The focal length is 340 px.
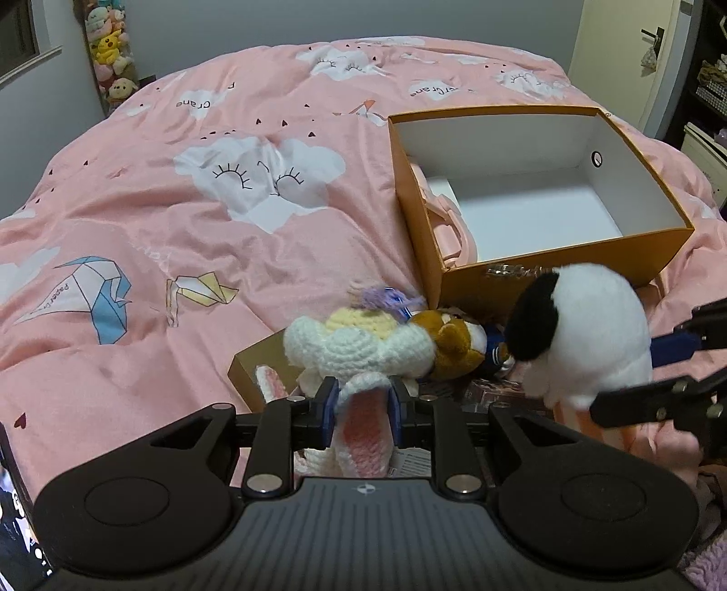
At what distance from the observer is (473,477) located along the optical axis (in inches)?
2.44

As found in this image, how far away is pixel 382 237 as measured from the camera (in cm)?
37.3

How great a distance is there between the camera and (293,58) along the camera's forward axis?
25.90 inches

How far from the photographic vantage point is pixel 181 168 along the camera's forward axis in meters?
0.370

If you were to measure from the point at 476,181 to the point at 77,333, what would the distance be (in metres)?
0.482

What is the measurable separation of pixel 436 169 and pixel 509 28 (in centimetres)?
227.5

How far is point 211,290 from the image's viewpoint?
0.325 meters

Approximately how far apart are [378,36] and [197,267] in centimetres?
208.0

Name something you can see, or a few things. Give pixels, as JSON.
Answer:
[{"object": "crochet doll", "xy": [359, 346]}]

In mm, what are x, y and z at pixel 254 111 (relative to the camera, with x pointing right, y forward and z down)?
(-217, 561, -376)

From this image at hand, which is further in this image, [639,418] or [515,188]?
[515,188]

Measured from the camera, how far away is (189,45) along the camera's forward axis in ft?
4.516

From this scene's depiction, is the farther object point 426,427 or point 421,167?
point 421,167

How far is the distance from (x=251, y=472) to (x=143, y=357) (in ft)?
0.728

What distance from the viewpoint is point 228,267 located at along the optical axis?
13.26 inches

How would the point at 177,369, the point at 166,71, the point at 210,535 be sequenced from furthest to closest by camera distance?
the point at 166,71
the point at 177,369
the point at 210,535

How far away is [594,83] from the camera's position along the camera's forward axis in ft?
5.455

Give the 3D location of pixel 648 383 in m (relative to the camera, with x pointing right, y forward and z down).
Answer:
(0.124, 0.108, 0.034)
